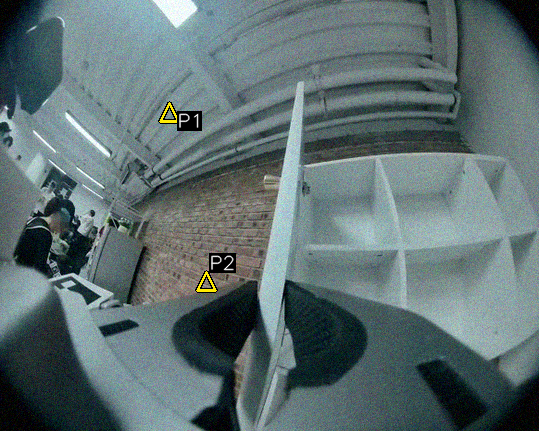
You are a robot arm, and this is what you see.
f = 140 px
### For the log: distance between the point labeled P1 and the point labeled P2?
About 73.4 in, straight-line.

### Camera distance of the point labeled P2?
About 32.4 in.

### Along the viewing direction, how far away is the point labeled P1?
48.1 in from the camera.

